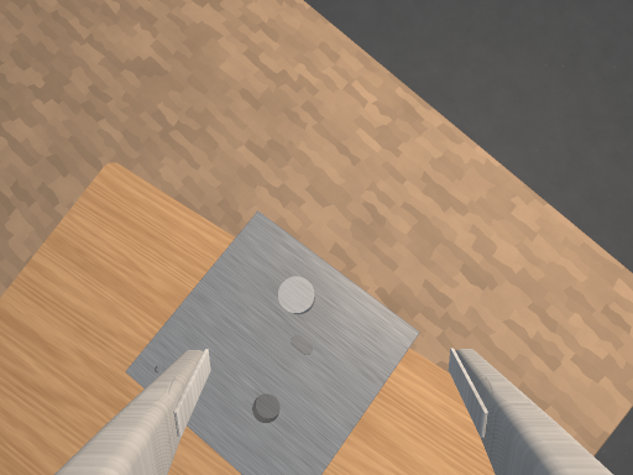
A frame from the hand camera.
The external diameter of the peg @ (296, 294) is 1.0 in.
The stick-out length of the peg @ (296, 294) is 1.2 in.
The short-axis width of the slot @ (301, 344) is 0.4 in.
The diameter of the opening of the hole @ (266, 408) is 0.8 in.
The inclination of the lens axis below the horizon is 77°.
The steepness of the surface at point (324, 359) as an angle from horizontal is 0°.
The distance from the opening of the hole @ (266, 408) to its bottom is 0.6 in.
